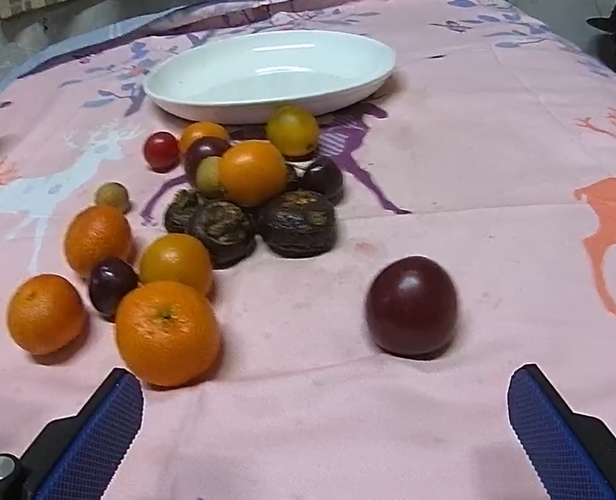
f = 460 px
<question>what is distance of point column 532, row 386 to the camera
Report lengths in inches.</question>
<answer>Approximately 3.7 inches.</answer>
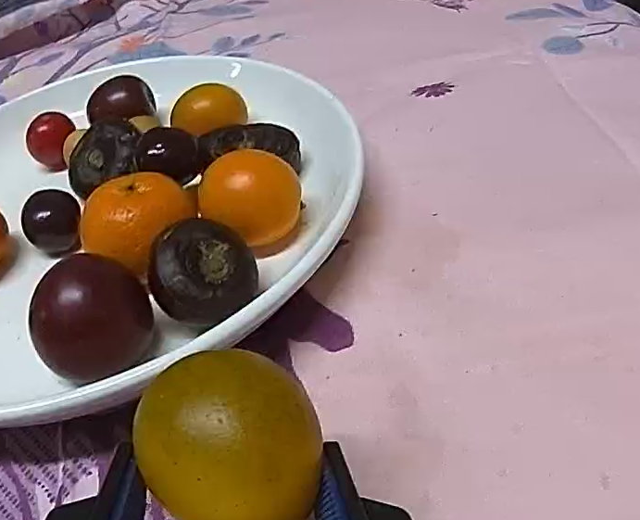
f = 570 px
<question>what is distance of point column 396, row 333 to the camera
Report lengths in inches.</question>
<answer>Approximately 7.5 inches.</answer>
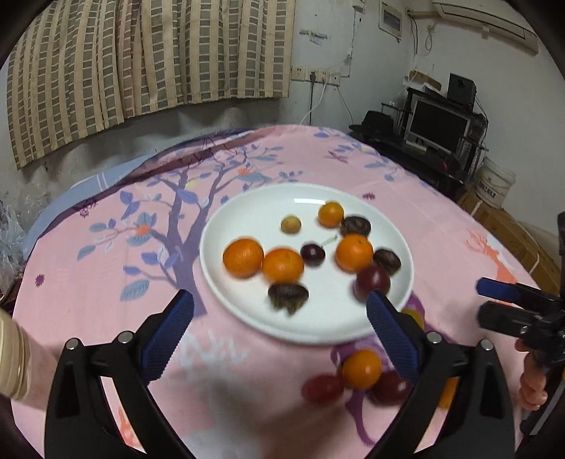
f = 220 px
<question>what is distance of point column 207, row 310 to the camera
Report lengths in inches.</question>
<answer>Approximately 8.0 inches.</answer>
